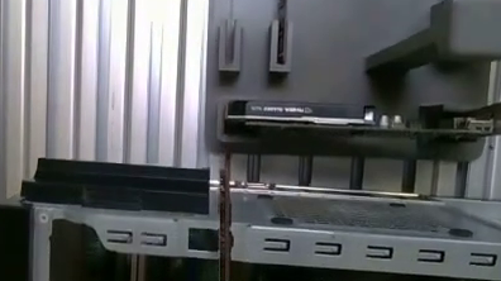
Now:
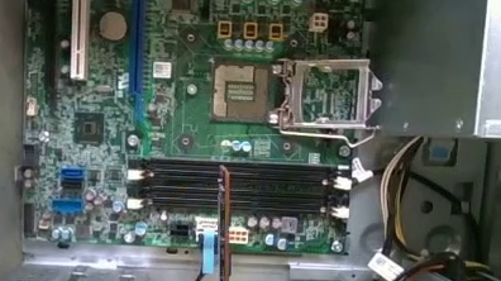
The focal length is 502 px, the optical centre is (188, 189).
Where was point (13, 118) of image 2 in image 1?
out of view
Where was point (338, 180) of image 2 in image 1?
out of view
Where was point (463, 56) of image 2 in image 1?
out of view
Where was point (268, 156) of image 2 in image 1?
out of view
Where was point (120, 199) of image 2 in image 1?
out of view
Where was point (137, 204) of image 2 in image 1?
out of view
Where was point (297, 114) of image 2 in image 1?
out of view
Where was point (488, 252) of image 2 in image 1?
out of view
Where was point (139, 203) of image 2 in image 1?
out of view
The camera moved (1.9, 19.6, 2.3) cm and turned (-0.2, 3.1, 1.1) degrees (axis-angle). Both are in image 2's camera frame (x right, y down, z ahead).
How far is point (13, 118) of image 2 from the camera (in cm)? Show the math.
Match in image 1: out of view, so can't triangulate
Estimated depth ≈ 35.1 cm
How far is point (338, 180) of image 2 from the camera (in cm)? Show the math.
Match in image 1: out of view, so can't triangulate
Estimated depth ≈ 35.9 cm
